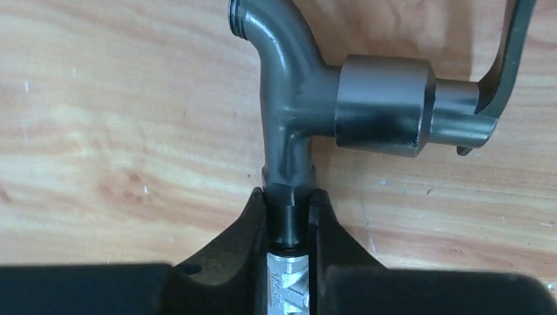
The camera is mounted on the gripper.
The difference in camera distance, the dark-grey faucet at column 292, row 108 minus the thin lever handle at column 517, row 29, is 2.5 centimeters.
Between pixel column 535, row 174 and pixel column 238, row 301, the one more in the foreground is pixel column 238, row 301.
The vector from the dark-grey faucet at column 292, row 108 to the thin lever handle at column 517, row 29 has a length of 6.1 centimeters.
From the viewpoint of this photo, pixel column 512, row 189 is 13.2 centimeters away.
